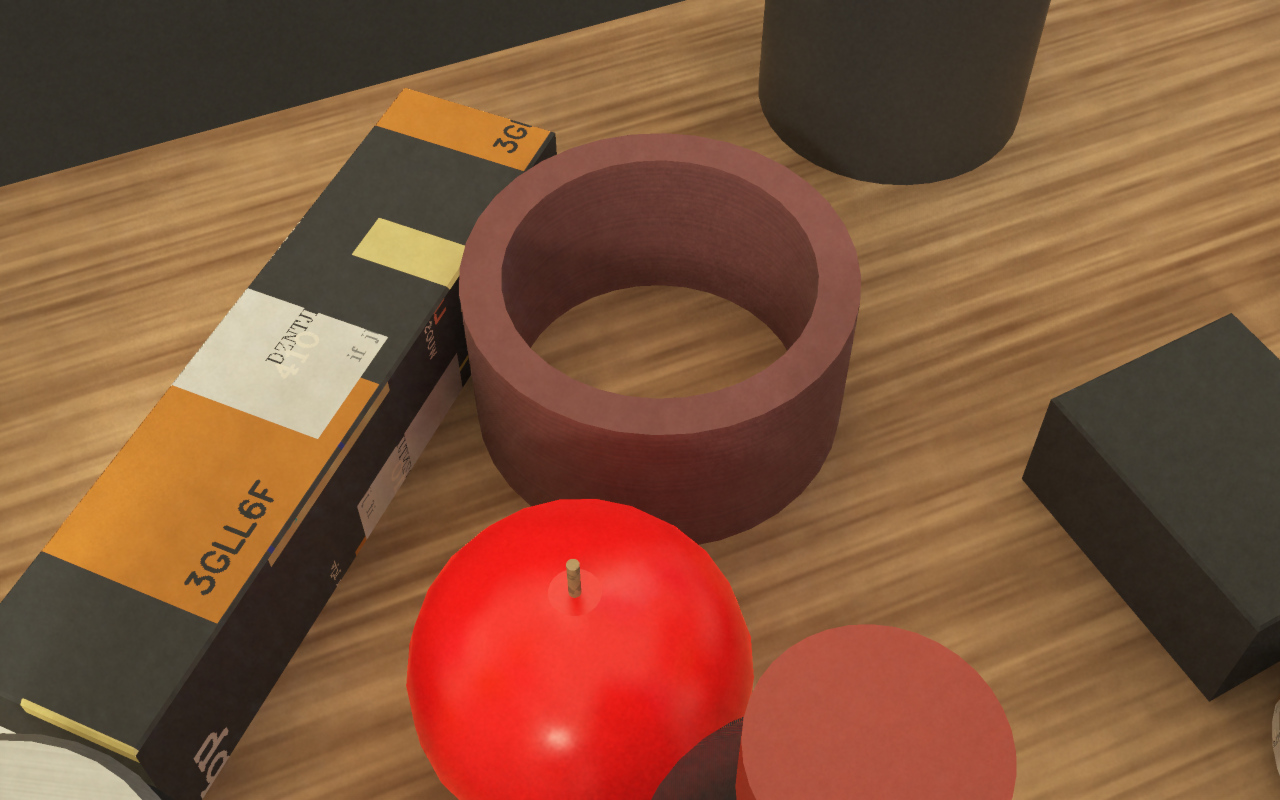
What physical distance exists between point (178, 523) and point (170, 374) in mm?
86

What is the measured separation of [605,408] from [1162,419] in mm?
130

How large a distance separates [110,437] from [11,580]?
0.045 meters

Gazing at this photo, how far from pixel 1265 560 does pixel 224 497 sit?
22.7cm

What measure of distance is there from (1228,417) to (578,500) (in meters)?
0.155

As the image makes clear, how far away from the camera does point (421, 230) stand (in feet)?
1.215

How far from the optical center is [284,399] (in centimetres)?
33.8

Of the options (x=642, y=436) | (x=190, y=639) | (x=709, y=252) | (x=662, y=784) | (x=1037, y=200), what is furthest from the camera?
(x=1037, y=200)

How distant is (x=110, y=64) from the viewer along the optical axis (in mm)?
675

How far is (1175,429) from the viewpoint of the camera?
33.8cm

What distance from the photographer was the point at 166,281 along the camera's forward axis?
16.27 inches

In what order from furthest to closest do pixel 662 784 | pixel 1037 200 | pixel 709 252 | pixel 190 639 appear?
pixel 1037 200 > pixel 709 252 > pixel 190 639 > pixel 662 784

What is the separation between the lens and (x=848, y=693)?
0.164 meters

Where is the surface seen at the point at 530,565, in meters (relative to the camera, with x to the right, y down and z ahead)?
(-0.021, 0.032, 0.283)

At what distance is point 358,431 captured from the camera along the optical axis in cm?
33.6

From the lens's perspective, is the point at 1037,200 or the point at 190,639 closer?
the point at 190,639

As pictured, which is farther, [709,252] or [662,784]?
[709,252]

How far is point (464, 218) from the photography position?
1.223ft

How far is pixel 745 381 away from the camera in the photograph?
331mm

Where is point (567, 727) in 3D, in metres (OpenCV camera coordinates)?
(-0.013, 0.060, 0.269)

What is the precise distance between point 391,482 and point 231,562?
0.195 feet

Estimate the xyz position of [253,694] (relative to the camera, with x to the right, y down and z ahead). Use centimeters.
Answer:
(-8.7, 6.6, 32.8)

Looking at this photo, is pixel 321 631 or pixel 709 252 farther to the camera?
pixel 709 252
